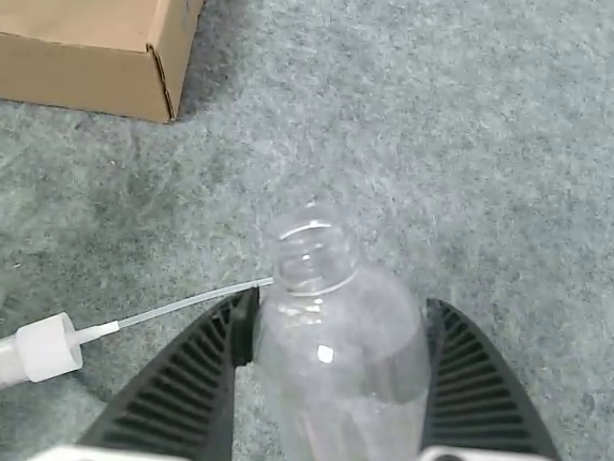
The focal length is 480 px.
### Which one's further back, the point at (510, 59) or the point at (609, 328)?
point at (510, 59)

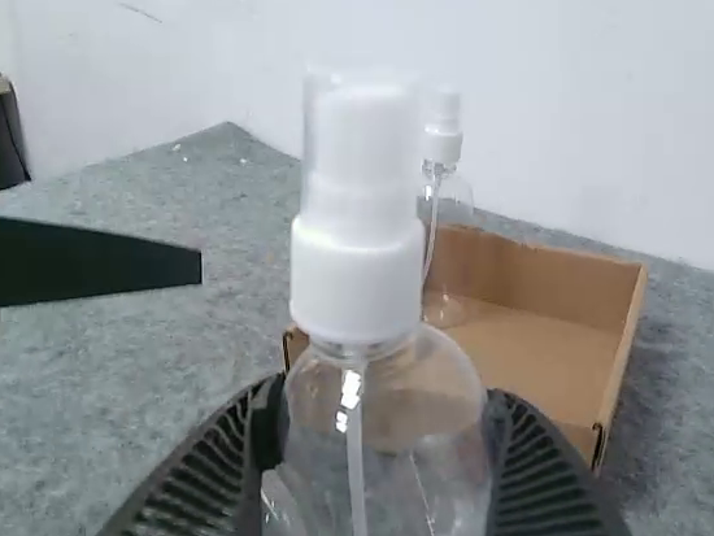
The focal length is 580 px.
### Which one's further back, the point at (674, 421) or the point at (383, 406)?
point at (674, 421)

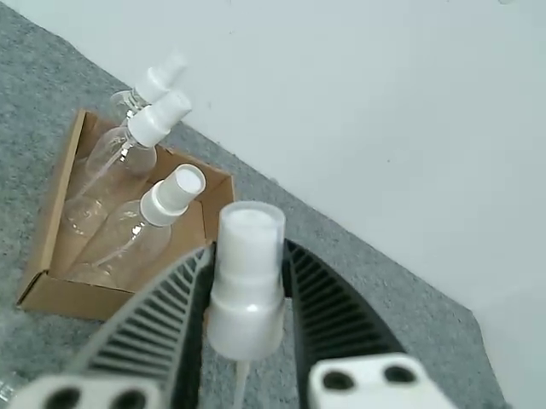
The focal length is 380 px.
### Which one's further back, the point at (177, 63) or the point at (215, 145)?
point at (215, 145)

